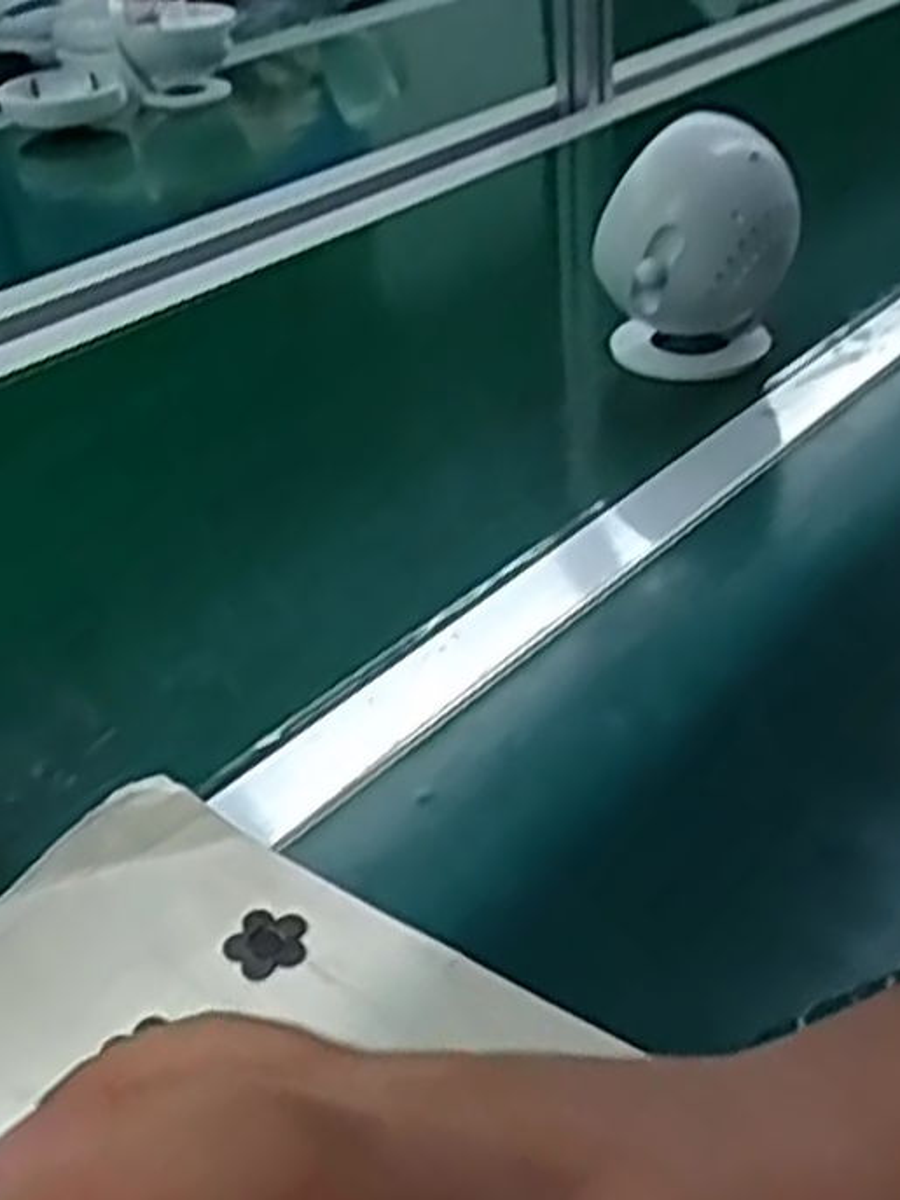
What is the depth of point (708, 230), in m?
0.72
